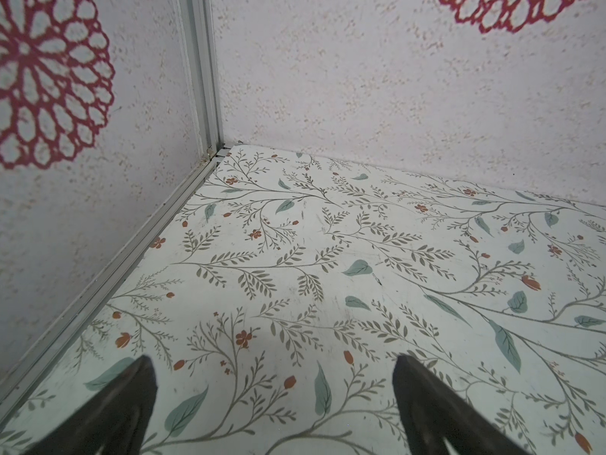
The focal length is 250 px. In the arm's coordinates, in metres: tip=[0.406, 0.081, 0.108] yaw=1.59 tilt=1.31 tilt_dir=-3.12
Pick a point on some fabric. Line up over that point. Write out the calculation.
Fabric: at (318, 266)
Where the gripper would land: (275, 439)
Error right in the picture ≈ 0.044 m
Error up in the picture ≈ 0.134 m
Picture right, in the arm's axes = (cos(yaw), sin(yaw)) = (cos(1.59), sin(1.59)) = (-0.019, 1.000)
Picture up, in the arm's axes = (-sin(yaw), cos(yaw)) = (-1.000, -0.019)
Move = error right × picture right + error up × picture up = 0.044 × (-0.019, 1.000) + 0.134 × (-1.000, -0.019) = (-0.135, 0.041) m
New position = tip + move = (0.406, 0.081) + (-0.135, 0.041) = (0.271, 0.122) m
Distance to move = √((-0.135)² + 0.041²) = 0.141 m
Lined up to begin with (within 0.02 m)? 0.141 ≥ 0.02, so no
